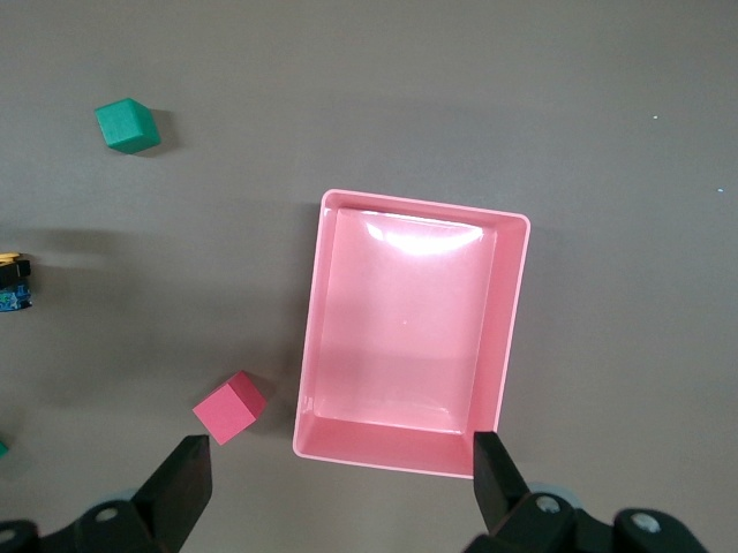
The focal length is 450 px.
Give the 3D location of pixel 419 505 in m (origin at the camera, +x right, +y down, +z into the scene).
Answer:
(0.069, 0.329, 0.642)

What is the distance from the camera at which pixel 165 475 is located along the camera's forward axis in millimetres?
121

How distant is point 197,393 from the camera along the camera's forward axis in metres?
0.633

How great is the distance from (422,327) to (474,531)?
313mm

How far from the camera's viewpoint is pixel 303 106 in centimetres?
59.5

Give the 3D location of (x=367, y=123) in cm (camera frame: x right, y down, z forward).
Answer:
(-0.6, -20.7, 59.6)

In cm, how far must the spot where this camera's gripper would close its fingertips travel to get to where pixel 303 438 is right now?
42.9

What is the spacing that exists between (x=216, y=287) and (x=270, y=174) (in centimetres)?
17.3

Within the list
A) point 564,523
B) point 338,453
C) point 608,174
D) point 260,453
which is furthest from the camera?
point 260,453

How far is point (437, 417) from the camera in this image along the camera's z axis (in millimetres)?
628

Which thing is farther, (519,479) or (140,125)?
(140,125)

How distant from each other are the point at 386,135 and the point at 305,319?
0.275 meters

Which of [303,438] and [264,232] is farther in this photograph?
[264,232]

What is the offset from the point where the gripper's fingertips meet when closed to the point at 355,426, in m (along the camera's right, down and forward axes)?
(-0.011, 0.146, 0.452)

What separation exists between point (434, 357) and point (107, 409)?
47.4 centimetres

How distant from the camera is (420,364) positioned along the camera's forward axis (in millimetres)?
622

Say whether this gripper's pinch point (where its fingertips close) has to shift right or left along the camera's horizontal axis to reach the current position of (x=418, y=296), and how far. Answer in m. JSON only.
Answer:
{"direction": "right", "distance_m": 0.074}

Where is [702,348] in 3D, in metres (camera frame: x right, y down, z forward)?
(0.462, 0.098, 0.617)

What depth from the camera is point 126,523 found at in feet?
0.326

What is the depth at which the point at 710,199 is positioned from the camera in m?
0.598

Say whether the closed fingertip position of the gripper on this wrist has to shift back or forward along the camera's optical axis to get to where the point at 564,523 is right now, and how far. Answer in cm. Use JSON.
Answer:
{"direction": "back", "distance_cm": 6.6}

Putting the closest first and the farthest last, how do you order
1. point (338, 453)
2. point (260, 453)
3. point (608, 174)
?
point (338, 453) < point (608, 174) < point (260, 453)

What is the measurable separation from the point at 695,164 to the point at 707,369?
285mm

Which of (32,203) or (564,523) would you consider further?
(32,203)

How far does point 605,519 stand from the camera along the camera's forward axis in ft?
2.100

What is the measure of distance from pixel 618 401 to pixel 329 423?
1.340ft

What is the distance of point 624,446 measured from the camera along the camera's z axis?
63.1cm
